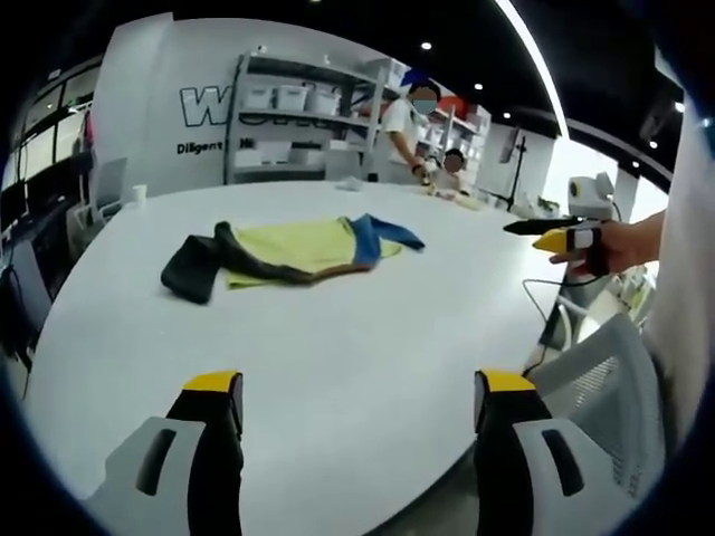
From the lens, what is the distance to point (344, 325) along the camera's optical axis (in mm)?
304

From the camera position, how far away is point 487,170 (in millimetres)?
4333

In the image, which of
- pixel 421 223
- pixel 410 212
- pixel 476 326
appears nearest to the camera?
pixel 476 326

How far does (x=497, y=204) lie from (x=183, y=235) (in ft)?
7.083

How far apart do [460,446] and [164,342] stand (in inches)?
13.81

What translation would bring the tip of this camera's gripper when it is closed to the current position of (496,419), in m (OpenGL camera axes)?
(0.052, -0.006, 0.060)

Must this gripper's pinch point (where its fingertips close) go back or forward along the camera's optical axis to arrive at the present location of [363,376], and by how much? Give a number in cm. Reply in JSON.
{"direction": "forward", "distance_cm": 11.3}

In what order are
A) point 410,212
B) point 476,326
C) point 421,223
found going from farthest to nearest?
point 410,212
point 421,223
point 476,326

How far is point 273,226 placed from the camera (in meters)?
0.521

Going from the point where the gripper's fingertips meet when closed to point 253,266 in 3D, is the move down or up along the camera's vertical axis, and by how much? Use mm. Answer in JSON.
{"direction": "up", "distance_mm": 53}

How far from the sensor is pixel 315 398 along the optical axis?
204mm

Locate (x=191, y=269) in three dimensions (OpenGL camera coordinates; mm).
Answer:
(-282, -3, -320)

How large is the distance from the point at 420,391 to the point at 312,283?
0.234 m

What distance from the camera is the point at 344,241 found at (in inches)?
20.61

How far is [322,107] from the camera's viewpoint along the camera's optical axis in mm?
1934

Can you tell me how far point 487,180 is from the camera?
14.240 ft

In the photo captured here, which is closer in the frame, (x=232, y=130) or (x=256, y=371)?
(x=256, y=371)

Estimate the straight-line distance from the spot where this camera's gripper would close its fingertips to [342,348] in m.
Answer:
0.153

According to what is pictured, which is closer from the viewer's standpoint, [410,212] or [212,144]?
[410,212]

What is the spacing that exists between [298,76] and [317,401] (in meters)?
3.014

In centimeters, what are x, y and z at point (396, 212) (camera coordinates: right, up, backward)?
(12.4, 20.1, -84.8)

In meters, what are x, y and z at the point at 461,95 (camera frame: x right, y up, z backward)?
(1.987, 3.428, -3.492)

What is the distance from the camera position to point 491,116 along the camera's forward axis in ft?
13.771

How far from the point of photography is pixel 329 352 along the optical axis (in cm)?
26.1

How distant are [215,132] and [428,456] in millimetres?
2888

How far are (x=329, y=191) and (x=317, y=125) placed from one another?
2205mm

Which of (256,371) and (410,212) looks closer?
(256,371)
